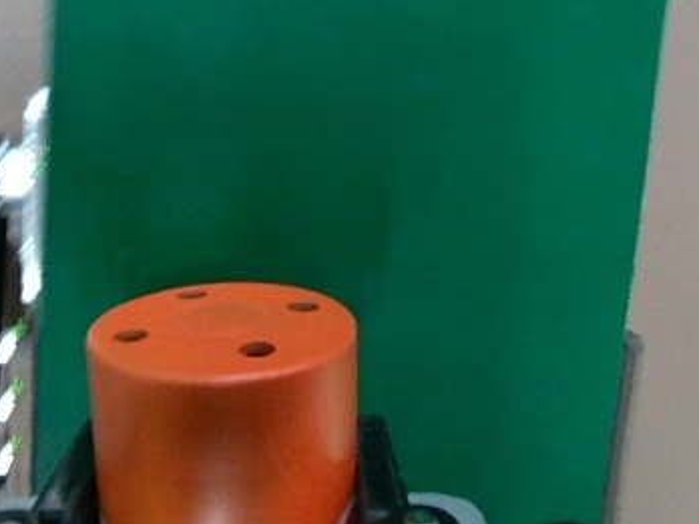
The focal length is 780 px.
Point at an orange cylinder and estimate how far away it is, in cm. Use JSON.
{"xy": [223, 384], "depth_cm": 11.2}
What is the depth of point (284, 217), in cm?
18.2
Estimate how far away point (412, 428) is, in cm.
19.5
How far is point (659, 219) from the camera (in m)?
0.280
